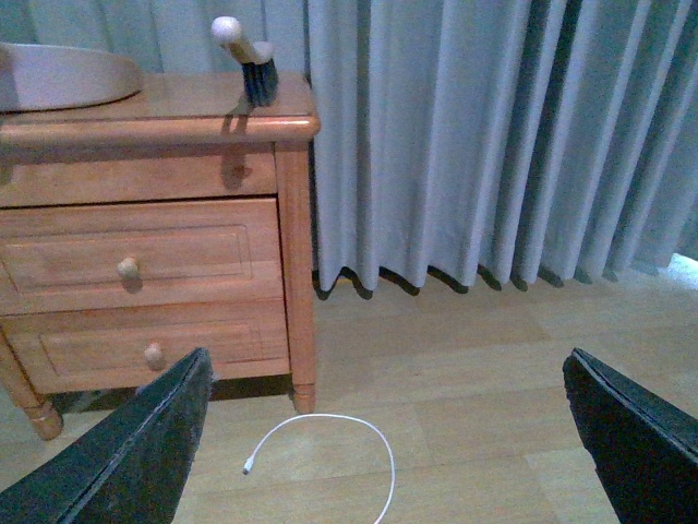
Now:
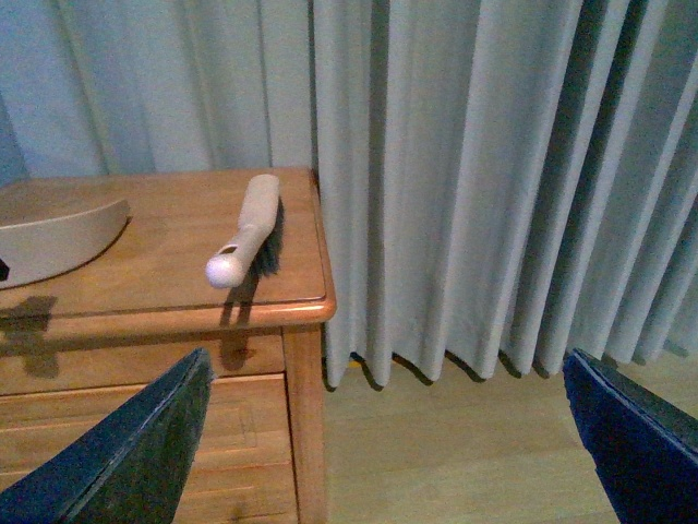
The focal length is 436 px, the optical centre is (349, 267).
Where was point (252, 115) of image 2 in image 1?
hidden
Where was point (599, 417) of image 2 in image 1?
on the gripper
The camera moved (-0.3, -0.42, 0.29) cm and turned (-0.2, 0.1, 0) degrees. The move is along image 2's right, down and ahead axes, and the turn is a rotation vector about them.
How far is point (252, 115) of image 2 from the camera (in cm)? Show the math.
In image 1: hidden, so can't triangulate
Estimated depth: about 75.2 cm
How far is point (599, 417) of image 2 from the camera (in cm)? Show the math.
In image 1: it moves with the camera, so can't triangulate
Estimated depth: about 8.8 cm
